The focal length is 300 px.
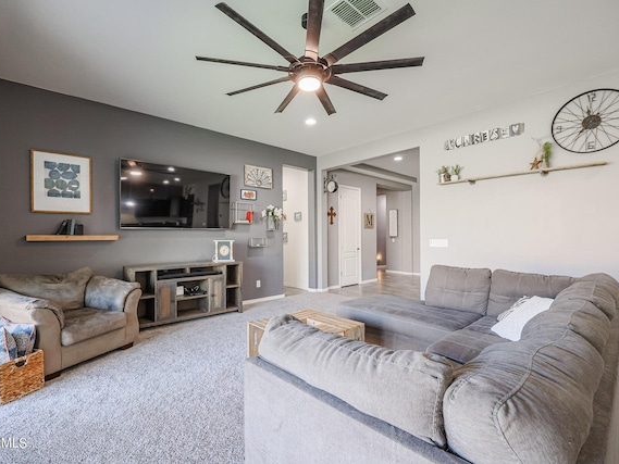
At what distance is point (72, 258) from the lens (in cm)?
344

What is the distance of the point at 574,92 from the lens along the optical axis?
11.2 ft

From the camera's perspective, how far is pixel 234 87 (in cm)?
329

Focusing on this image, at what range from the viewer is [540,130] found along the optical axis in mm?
3646

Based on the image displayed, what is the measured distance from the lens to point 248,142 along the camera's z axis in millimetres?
5127

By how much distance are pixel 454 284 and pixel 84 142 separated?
449cm

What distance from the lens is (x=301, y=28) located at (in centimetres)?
240

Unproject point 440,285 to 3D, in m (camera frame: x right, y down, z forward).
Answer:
(1.30, 0.54, 3.09)

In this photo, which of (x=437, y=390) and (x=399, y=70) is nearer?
(x=437, y=390)

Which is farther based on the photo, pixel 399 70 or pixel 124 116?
pixel 124 116

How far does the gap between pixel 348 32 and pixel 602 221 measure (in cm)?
325

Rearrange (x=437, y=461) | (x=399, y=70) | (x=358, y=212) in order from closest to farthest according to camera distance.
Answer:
1. (x=437, y=461)
2. (x=399, y=70)
3. (x=358, y=212)

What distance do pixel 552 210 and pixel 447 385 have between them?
12.5 feet

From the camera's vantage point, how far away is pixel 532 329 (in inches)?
46.0

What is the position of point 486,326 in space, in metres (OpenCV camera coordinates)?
(1.39, 0.74, 2.44)

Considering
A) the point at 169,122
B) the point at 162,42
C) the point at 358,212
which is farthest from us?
the point at 358,212

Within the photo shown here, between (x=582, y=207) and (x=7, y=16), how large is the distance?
18.2 feet

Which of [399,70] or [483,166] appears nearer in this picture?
[399,70]

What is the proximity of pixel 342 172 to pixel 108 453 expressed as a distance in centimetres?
610

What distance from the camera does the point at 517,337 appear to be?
211cm

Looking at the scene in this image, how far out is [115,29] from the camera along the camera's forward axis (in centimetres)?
235

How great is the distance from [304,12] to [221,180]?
9.50ft

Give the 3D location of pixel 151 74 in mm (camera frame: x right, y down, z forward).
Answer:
(-1608, -1603, 2997)
